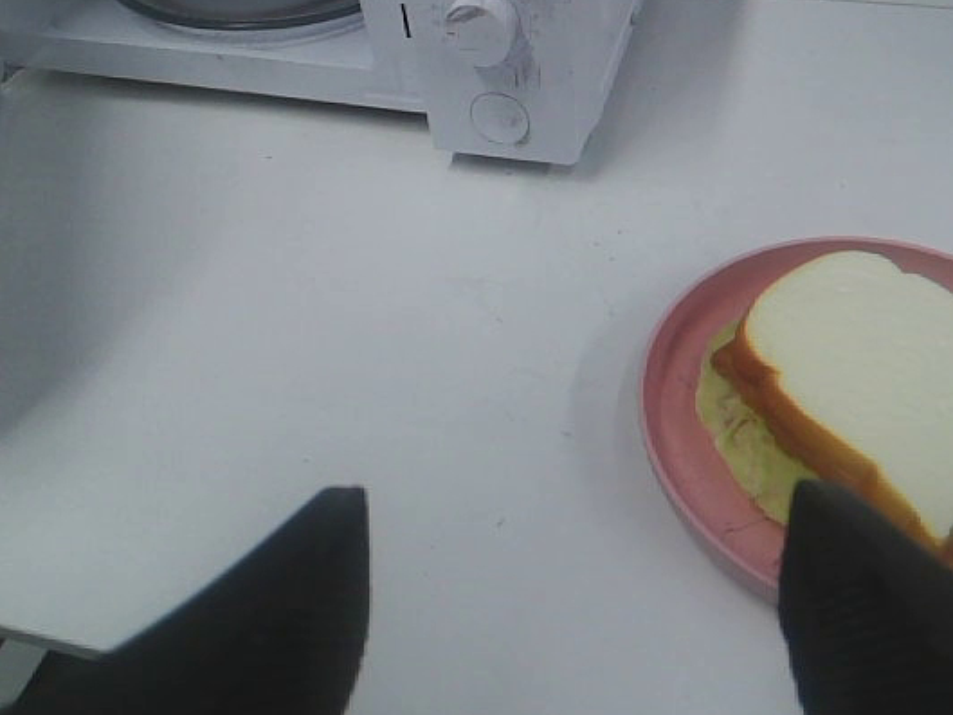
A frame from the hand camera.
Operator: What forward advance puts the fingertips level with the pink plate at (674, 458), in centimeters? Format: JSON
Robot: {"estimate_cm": 25.6}
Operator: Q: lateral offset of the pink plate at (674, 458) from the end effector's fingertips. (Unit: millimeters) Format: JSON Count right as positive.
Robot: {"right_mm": 50}
